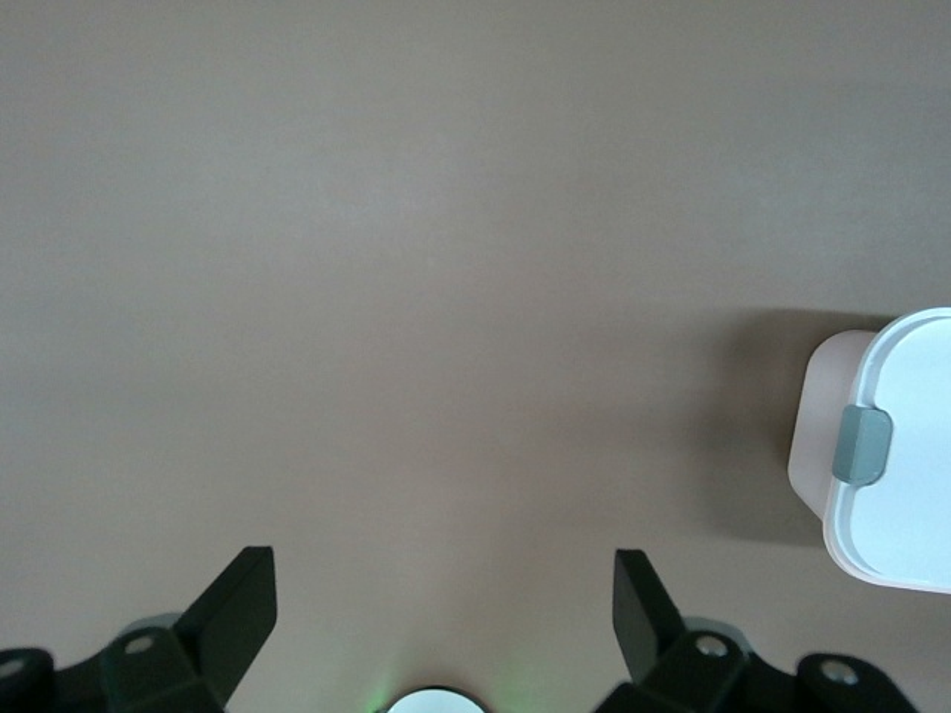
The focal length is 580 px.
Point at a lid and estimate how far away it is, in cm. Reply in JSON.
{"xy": [889, 496], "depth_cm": 48.4}
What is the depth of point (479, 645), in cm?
69.5
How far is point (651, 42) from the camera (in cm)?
57.0
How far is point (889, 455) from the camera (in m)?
0.478
